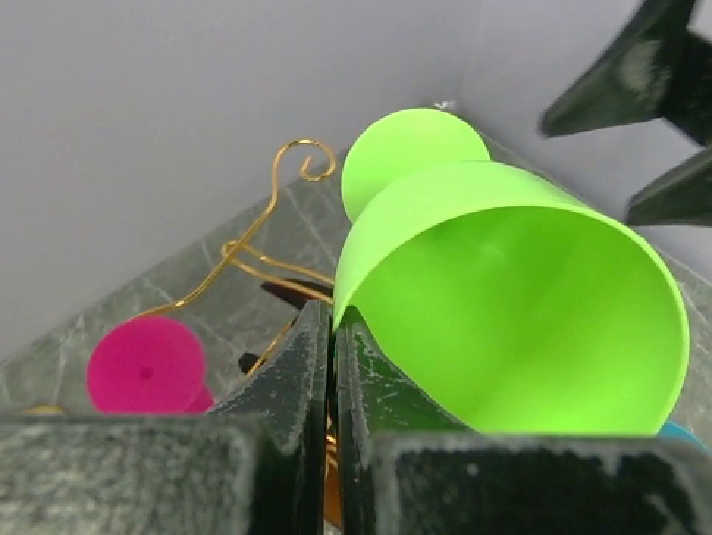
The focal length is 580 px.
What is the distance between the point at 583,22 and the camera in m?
0.776

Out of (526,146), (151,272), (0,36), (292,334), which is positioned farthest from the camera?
(526,146)

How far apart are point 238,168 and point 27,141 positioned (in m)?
0.281

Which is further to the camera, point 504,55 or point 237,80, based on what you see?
point 504,55

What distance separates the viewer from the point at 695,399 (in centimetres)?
69.6

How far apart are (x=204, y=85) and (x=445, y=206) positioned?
55.0 cm

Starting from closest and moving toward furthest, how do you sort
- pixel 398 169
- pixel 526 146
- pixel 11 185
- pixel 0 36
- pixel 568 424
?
1. pixel 568 424
2. pixel 398 169
3. pixel 0 36
4. pixel 11 185
5. pixel 526 146

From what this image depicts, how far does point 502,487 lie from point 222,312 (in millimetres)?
699

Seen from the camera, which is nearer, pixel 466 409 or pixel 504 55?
pixel 466 409

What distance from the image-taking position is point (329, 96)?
30.80 inches

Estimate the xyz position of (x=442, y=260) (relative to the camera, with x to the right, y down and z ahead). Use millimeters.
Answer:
(31, -3, 206)

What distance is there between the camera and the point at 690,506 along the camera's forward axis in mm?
34

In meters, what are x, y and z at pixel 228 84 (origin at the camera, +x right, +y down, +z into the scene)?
(-0.144, -0.206, 0.635)

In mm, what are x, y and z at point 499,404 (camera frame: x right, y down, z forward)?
(44, 41, 177)

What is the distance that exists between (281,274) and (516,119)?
1.580 feet

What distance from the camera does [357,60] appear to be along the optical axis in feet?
2.541

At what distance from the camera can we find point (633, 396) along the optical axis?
0.487 feet

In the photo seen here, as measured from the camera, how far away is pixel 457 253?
0.674ft

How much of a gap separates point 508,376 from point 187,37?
503mm

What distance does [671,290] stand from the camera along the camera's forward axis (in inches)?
5.22

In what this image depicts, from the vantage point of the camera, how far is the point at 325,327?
13.0 centimetres

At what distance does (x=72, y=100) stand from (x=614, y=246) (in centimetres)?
50.7

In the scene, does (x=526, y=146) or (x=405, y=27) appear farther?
(x=526, y=146)
